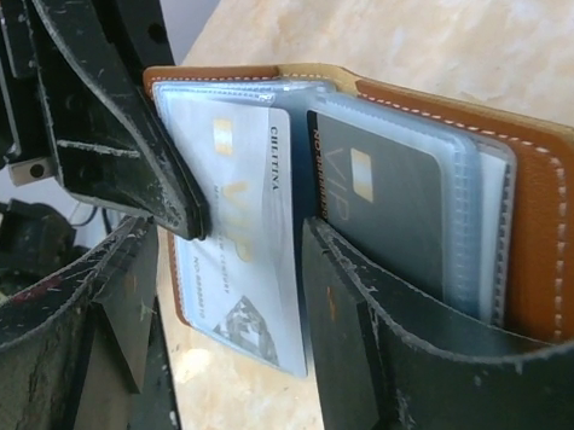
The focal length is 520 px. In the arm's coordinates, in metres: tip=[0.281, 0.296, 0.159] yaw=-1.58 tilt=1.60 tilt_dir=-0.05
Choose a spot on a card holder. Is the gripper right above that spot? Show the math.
Card holder: pixel (539, 213)
Where the gripper would land: (261, 243)
Offset right in the picture ≈ 0.076 m
Offset up in the picture ≈ -0.036 m, after correcting for the viewing angle (in raw pixels, the point is above the landing spot)
Picture right, in the arm's axes = (cos(yaw), sin(yaw)) = (cos(-1.58), sin(-1.58)) = (-0.009, -1.000)
Picture up, in the arm's axes = (-sin(yaw), cos(yaw)) = (1.000, -0.009)
Move = offset right × picture right + offset up × picture up = 0.076 × (-0.009, -1.000) + (-0.036) × (1.000, -0.009) = (-0.037, -0.076) m
Target = tip + move = (0.281, 0.296) + (-0.037, -0.076) = (0.244, 0.220) m
Distance to move = √((-0.037)² + (-0.076)²) = 0.085 m
Lined up (within 0.02 m)? 0.085 ≥ 0.02, so no
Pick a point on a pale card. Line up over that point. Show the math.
Pale card: pixel (235, 176)
Where the gripper would land: (261, 243)
Offset right in the picture ≈ 0.004 m
Offset up in the picture ≈ 0.016 m
Picture right, in the arm's axes = (cos(yaw), sin(yaw)) = (cos(-1.58), sin(-1.58)) = (-0.009, -1.000)
Picture up, in the arm's axes = (-sin(yaw), cos(yaw)) = (1.000, -0.009)
Move = offset right × picture right + offset up × picture up = 0.004 × (-0.009, -1.000) + 0.016 × (1.000, -0.009) = (0.016, -0.004) m
Target = tip + move = (0.281, 0.296) + (0.016, -0.004) = (0.297, 0.292) m
Distance to move = √(0.016² + (-0.004)²) = 0.016 m
Lined up already (within 0.02 m)? 0.016 < 0.02, so yes
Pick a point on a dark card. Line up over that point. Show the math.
Dark card: pixel (386, 201)
Where the gripper would land: (261, 243)
Offset right in the picture ≈ 0.049 m
Offset up in the picture ≈ -0.018 m, after correcting for the viewing angle (in raw pixels, the point is above the landing spot)
Picture right, in the arm's axes = (cos(yaw), sin(yaw)) = (cos(-1.58), sin(-1.58)) = (-0.009, -1.000)
Picture up, in the arm's axes = (-sin(yaw), cos(yaw)) = (1.000, -0.009)
Move = offset right × picture right + offset up × picture up = 0.049 × (-0.009, -1.000) + (-0.018) × (1.000, -0.009) = (-0.018, -0.049) m
Target = tip + move = (0.281, 0.296) + (-0.018, -0.049) = (0.263, 0.247) m
Distance to move = √((-0.018)² + (-0.049)²) = 0.052 m
Lined up already (within 0.02 m)? 0.052 ≥ 0.02, so no
